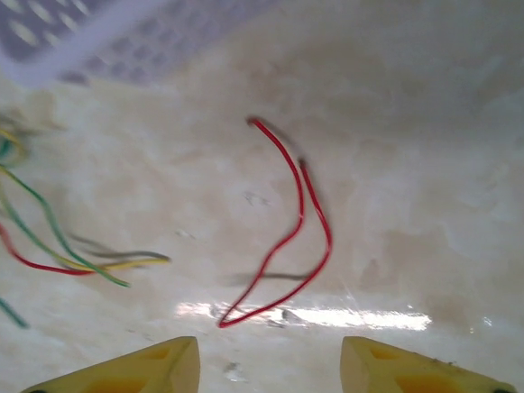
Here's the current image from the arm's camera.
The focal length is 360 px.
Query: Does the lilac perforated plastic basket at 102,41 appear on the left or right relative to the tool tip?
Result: left
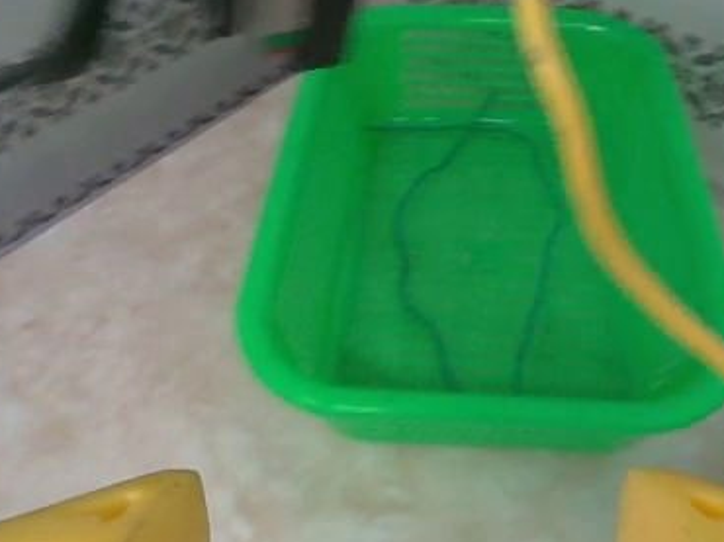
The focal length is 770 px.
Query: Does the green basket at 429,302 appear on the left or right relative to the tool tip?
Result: right
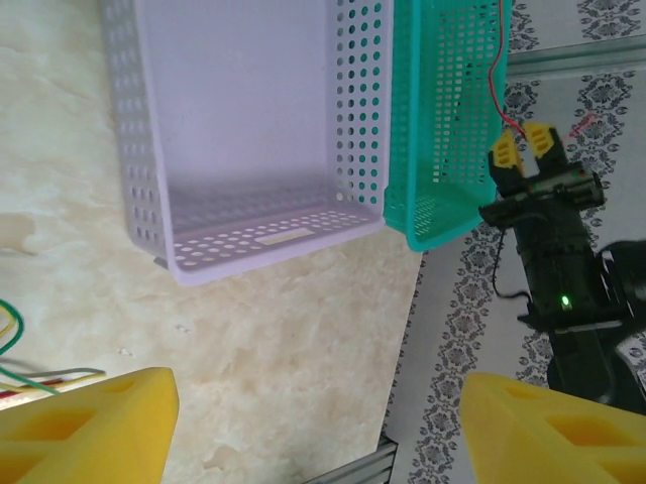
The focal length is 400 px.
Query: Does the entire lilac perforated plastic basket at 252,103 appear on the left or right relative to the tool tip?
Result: left
